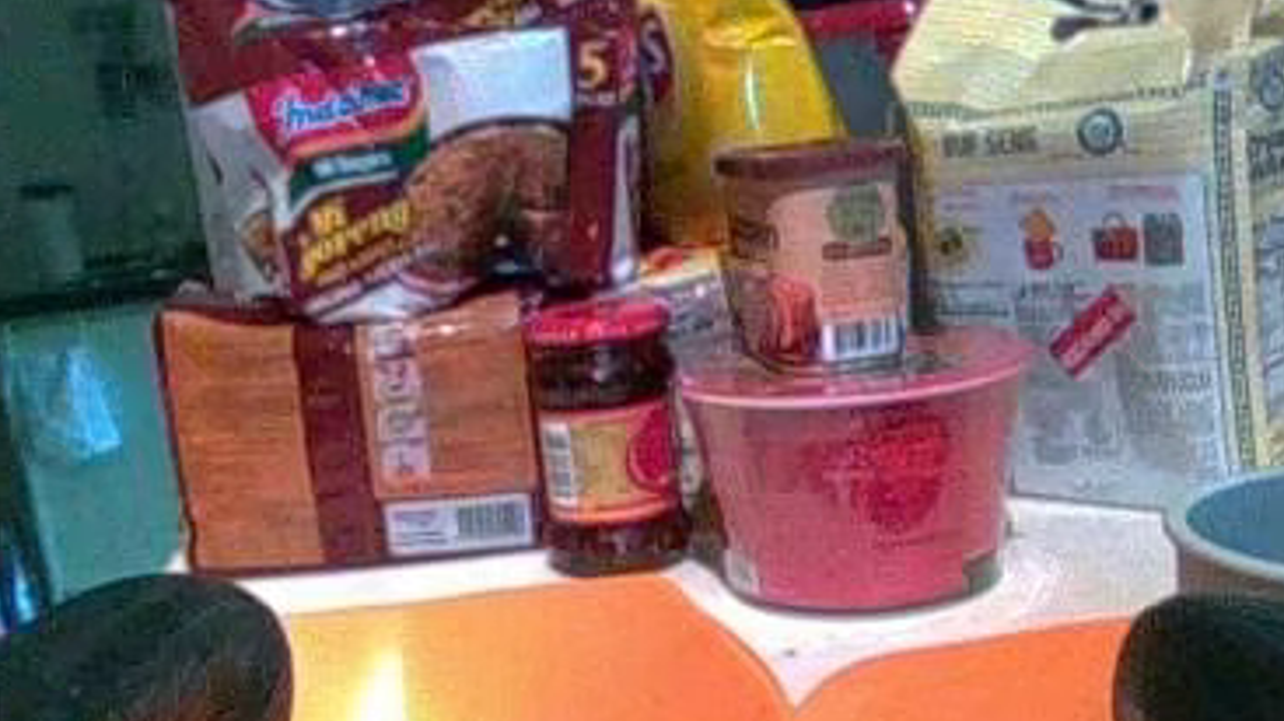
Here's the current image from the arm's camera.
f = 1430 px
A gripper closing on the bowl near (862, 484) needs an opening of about ten centimetres.
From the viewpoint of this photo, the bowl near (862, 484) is forty-eight centimetres away.
